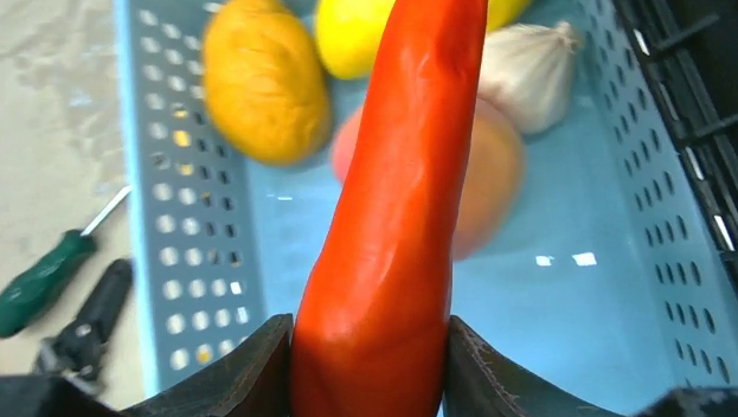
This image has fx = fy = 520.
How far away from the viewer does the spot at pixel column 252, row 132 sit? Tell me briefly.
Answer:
Somewhere near 25.0 cm.
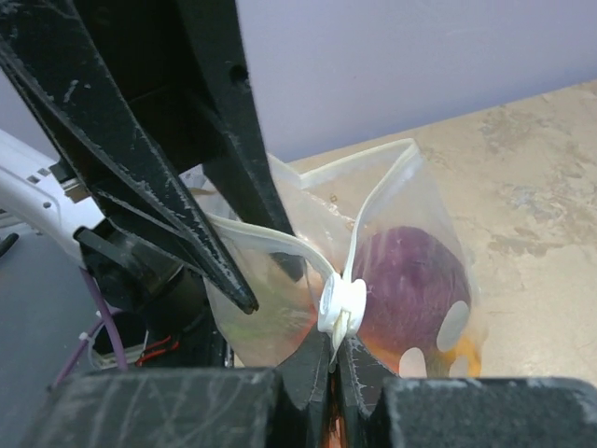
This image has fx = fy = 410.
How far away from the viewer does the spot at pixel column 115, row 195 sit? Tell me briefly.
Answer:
Somewhere near 15.7 cm.
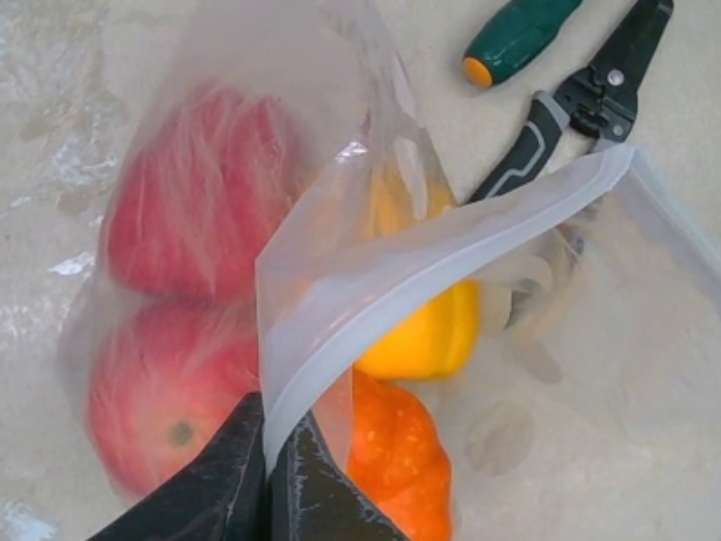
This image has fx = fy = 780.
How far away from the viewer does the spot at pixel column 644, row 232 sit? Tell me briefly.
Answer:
Somewhere near 38.3 cm.
